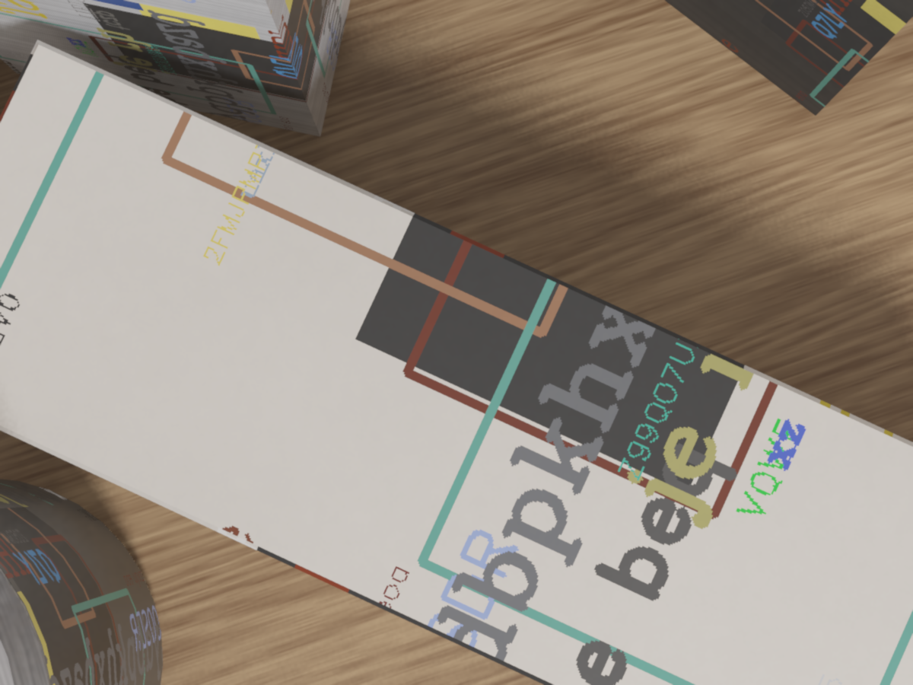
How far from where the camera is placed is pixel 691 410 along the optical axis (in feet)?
1.03

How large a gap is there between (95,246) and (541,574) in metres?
0.10

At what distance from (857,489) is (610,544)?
0.04 m

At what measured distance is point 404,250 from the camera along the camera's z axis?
315 mm

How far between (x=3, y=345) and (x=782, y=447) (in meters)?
0.13

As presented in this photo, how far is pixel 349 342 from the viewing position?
0.31m

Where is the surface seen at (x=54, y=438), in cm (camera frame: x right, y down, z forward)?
(-6.9, 1.6, 31.3)

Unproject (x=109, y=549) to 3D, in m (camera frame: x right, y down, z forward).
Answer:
(-0.068, 0.040, 0.357)

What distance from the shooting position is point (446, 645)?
0.38 meters

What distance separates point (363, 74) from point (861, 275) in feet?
0.37

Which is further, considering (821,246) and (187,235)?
(821,246)

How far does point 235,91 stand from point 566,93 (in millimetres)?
73

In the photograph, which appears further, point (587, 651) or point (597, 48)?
point (597, 48)

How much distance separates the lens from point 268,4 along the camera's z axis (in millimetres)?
279

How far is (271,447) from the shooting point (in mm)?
313

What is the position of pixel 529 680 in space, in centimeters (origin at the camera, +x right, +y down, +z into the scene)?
(1.5, 6.9, 37.6)

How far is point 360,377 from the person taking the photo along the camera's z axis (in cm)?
31.3

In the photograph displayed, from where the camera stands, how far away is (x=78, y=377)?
1.028 ft

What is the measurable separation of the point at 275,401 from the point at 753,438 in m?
0.08

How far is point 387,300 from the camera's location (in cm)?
31.4
